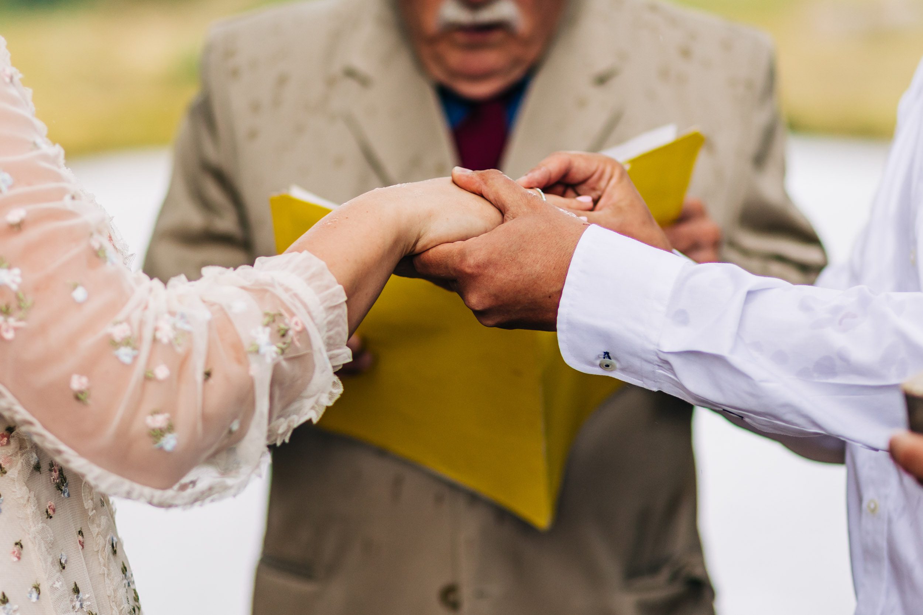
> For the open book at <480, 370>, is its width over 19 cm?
Yep
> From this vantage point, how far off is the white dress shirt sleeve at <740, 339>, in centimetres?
92.2
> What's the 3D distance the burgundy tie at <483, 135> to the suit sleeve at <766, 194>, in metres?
0.282
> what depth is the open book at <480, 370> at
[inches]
42.2
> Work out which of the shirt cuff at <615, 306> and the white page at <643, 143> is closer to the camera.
shirt cuff
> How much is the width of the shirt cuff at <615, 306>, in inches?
3.9
